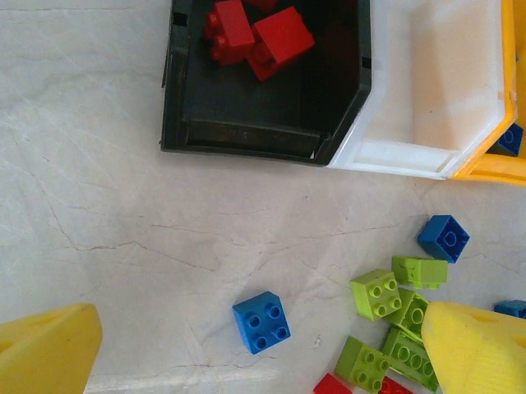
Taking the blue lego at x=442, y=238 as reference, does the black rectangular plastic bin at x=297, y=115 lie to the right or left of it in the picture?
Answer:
left
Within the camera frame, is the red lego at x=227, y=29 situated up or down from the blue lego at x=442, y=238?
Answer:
up
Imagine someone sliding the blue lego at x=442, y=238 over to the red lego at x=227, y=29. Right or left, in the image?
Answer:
left
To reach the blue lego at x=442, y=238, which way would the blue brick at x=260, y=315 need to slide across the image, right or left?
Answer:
right
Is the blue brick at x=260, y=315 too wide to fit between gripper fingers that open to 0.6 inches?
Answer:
Yep.
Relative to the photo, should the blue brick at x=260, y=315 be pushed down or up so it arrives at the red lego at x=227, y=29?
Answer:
up
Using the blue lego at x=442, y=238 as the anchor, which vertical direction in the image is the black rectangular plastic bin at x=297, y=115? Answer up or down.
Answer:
up
